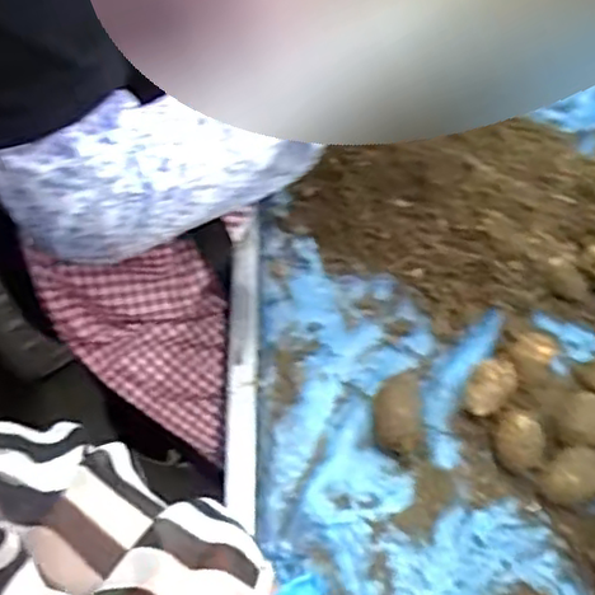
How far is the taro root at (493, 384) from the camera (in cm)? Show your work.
Edge pixels: (490, 358), (490, 415)
Real size ≈ 4.5 cm
Apparent size = 415 - 358 = 57 px
Focal length ≈ 780 px
Depth = focal length · real size / apparent size = 780 · 4.5 / 57 = 61.6 cm
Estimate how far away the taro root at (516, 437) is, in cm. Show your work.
Edge pixels: (519, 410), (519, 473)
Real size ≈ 4.8 cm
Apparent size = 473 - 410 = 63 px
Depth = focal length · real size / apparent size = 780 · 4.8 / 63 = 59.4 cm
